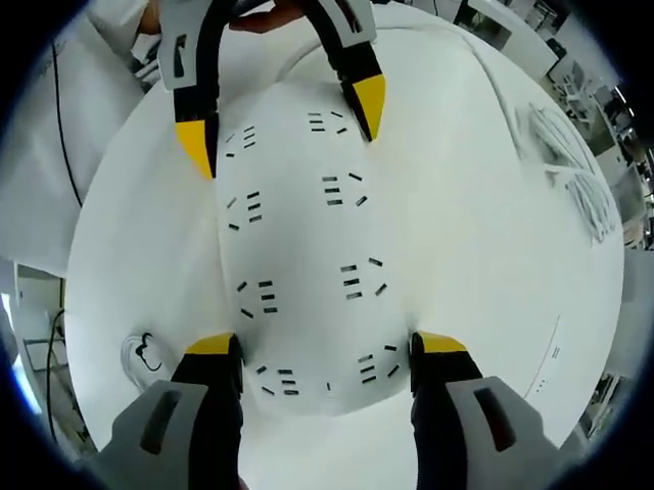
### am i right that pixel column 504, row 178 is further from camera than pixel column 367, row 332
yes

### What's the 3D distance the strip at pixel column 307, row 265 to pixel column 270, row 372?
~5.9 cm

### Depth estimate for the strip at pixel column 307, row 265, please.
~9.9 cm

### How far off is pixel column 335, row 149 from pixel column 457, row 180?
~9.6 cm

